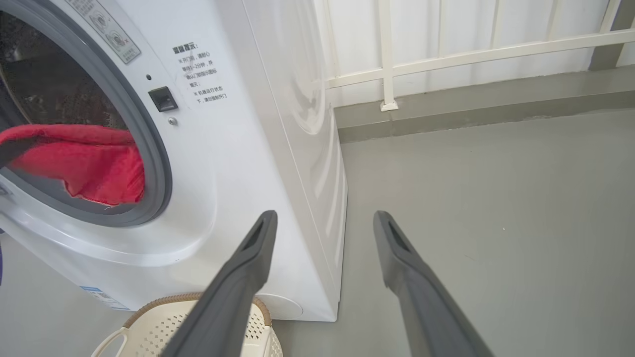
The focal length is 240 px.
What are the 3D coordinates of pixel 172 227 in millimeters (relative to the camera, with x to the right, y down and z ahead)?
(-221, 43, 374)

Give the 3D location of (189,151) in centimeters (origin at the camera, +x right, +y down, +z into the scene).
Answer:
(-14.4, -5.4, 27.5)

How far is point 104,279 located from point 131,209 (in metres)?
0.27

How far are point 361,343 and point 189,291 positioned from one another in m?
0.35

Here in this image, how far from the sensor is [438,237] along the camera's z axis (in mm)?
601

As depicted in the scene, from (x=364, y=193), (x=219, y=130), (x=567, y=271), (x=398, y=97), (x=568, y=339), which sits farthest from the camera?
(x=398, y=97)

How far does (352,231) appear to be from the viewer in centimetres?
67.9

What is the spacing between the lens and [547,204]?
59.7 centimetres

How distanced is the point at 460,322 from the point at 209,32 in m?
0.23

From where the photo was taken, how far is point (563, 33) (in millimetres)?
863

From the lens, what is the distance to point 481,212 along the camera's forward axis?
629 millimetres

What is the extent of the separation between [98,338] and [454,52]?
154.0cm

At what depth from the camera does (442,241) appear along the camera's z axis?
0.59 metres

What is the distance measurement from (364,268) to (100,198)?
0.51 metres

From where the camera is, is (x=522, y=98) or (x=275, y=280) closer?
(x=275, y=280)

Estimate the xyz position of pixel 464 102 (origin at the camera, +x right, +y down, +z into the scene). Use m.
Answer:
(0.611, -0.400, 0.988)

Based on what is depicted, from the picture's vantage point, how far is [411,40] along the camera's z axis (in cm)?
99.7

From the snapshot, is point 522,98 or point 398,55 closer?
point 522,98

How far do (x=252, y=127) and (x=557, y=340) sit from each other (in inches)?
22.73

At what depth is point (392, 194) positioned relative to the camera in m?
0.77

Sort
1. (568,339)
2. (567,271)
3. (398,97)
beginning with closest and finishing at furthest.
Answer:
(568,339), (567,271), (398,97)

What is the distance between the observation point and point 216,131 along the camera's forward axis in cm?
23.2

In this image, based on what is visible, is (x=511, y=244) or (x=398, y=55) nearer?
(x=511, y=244)
